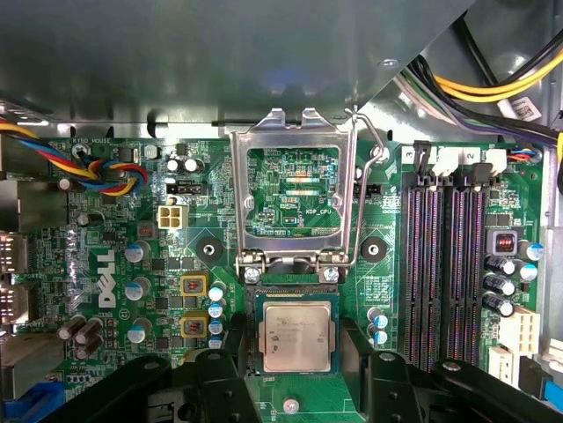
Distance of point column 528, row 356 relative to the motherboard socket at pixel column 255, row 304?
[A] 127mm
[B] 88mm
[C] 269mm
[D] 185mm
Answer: [A] 127mm
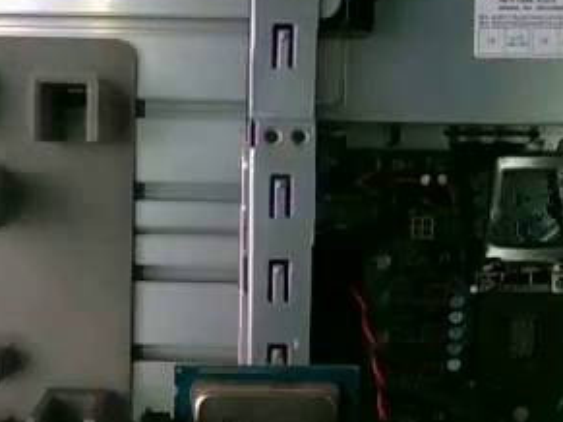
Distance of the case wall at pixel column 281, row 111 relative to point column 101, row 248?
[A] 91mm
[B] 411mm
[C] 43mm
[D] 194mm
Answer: [D] 194mm
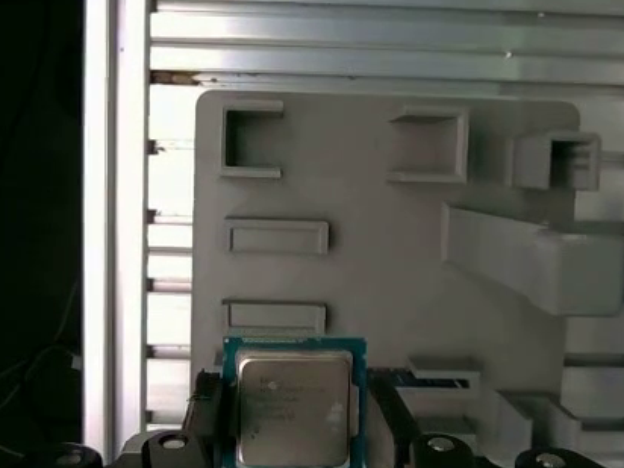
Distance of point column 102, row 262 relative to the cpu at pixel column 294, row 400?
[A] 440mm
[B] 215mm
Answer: [B] 215mm
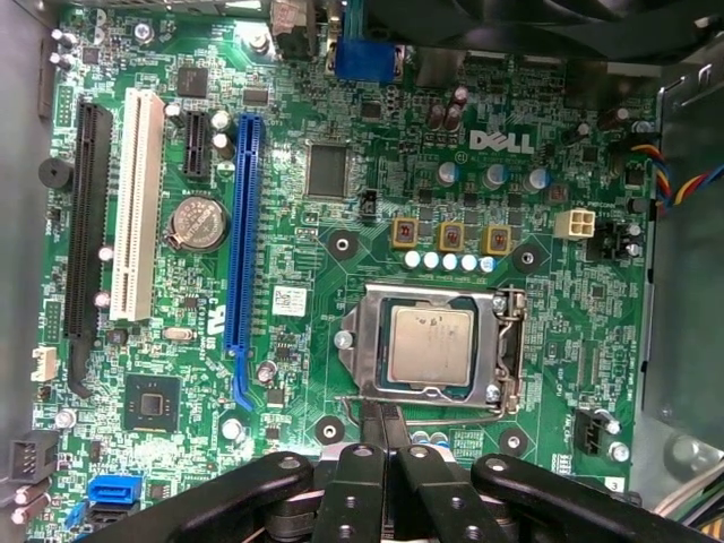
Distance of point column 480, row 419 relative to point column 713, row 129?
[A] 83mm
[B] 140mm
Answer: [B] 140mm
